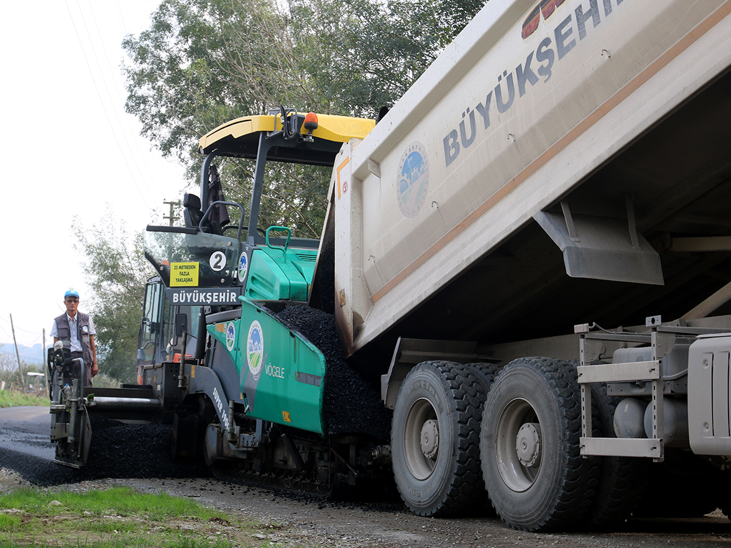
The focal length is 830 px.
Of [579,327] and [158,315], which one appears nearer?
[579,327]

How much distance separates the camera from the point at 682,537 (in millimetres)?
4445

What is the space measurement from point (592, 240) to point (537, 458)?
1.18 meters

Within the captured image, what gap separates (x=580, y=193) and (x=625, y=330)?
0.74 metres

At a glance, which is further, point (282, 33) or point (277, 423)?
point (282, 33)

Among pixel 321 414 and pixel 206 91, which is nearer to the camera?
pixel 321 414

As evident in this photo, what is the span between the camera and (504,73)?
15.0 feet

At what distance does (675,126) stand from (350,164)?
295 cm

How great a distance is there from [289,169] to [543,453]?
45.5 ft

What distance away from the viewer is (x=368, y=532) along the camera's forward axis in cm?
451

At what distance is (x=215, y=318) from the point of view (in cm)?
781

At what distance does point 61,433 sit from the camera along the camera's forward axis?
7895 millimetres

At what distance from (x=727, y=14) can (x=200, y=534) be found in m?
3.38

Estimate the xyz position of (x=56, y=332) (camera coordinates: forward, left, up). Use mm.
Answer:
(8741, 3293, -627)

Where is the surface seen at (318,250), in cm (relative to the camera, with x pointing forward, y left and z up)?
(686, 39, 19)

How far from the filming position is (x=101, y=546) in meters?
3.62

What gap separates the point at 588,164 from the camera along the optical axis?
4.02 meters

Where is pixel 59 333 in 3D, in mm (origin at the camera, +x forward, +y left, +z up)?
(8781, 3274, -636)

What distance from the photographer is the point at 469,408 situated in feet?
16.2

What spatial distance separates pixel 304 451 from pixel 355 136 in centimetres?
309

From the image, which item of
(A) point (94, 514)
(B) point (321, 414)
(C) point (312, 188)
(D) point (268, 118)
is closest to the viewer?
(A) point (94, 514)

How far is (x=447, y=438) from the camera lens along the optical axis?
497 cm

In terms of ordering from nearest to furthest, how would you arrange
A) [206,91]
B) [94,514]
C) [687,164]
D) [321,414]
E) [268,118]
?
[687,164], [94,514], [321,414], [268,118], [206,91]
